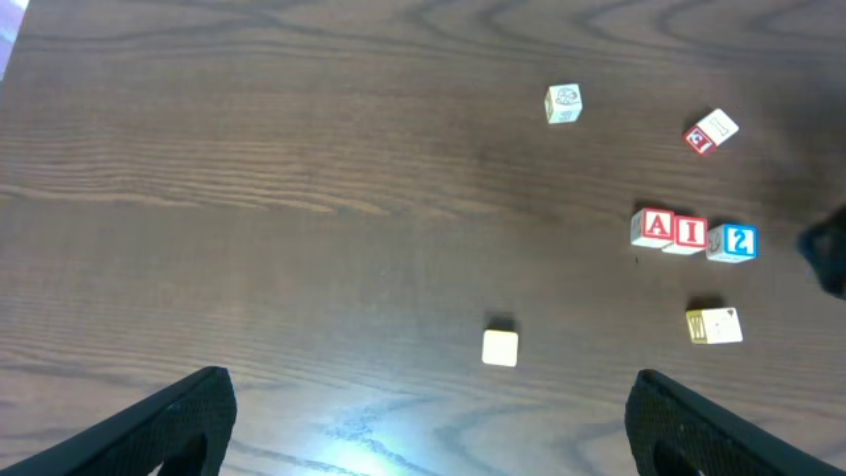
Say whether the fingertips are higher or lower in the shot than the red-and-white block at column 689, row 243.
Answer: lower
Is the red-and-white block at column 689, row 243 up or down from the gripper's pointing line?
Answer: down
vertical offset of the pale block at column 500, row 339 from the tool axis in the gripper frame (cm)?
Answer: 18.4 cm down
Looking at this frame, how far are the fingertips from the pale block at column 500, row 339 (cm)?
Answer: 31.2 cm
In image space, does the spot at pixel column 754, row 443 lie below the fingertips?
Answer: yes
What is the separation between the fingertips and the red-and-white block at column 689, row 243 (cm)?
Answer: 39.4 cm
